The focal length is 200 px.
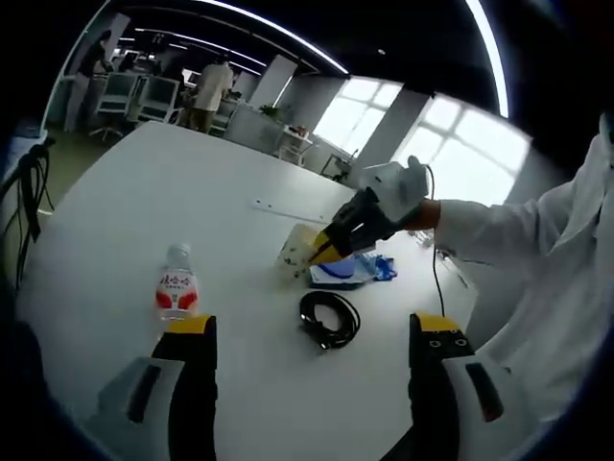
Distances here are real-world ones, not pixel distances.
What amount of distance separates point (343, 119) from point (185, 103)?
3.138m

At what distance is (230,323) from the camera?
22.0cm

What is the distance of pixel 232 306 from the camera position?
242mm

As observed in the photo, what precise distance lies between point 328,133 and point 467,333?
4.367 m

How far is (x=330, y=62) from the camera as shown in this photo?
3.377 m

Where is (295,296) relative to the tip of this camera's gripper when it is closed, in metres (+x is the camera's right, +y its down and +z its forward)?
(-0.026, 0.062, 0.199)

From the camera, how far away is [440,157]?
7.313ft

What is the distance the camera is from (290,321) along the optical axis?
0.897 feet

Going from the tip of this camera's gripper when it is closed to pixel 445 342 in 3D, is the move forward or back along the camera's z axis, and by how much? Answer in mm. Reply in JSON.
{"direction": "back", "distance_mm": 55}

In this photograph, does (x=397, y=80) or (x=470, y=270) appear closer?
(x=470, y=270)

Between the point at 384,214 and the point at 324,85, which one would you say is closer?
the point at 384,214

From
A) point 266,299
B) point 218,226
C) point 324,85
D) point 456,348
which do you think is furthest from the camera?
point 324,85

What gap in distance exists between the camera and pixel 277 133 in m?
1.542

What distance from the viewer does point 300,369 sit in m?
0.213

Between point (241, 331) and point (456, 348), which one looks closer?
point (456, 348)

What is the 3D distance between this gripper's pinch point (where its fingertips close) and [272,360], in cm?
14.5

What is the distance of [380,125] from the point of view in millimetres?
2985

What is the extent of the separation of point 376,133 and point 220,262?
11.281 ft

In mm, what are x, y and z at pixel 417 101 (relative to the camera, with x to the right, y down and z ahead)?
(1663, -2028, 2432)

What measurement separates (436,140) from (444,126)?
0.278 meters

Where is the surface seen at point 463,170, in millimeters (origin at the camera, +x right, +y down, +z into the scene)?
(1909, -740, 1965)

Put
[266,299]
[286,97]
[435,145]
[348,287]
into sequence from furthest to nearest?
[286,97]
[435,145]
[348,287]
[266,299]

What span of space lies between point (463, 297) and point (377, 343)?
0.955 meters

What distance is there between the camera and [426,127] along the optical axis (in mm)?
2404

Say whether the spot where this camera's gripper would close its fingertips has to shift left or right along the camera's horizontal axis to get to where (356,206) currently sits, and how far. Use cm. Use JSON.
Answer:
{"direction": "right", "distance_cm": 6.4}

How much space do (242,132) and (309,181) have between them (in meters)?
0.878

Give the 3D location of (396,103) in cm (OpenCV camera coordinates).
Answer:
(141.2, -212.7, 273.7)
